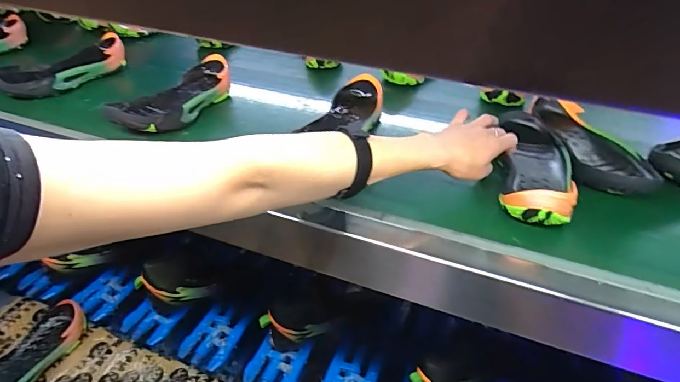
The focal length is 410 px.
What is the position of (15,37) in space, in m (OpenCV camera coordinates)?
(-0.713, -0.337, 0.902)

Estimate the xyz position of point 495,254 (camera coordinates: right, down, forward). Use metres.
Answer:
(0.170, 0.070, 0.449)

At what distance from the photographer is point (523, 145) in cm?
59.6

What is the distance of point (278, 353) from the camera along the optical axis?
2.576 feet

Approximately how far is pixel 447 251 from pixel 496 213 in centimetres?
10.7

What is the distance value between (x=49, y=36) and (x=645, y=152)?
1.338 meters

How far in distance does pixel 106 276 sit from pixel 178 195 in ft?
2.505

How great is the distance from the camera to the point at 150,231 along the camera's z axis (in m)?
0.305

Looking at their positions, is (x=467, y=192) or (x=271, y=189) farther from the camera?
(x=467, y=192)

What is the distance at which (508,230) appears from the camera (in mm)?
490

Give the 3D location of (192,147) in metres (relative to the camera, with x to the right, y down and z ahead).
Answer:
(-0.119, -0.035, 0.330)

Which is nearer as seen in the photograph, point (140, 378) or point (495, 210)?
point (495, 210)

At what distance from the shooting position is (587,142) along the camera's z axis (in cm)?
61.8

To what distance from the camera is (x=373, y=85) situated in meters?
0.699

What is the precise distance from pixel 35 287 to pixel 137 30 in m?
0.620

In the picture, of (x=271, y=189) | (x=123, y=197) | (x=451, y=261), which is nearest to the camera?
(x=123, y=197)

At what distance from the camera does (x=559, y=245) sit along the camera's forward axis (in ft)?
1.551

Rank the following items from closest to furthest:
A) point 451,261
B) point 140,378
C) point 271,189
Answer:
point 271,189 → point 451,261 → point 140,378

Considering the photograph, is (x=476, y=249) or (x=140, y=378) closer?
(x=476, y=249)

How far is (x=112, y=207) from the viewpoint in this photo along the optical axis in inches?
10.46

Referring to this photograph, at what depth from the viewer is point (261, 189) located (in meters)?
0.366

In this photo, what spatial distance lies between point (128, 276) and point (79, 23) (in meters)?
0.655

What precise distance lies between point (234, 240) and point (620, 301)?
44.1 centimetres
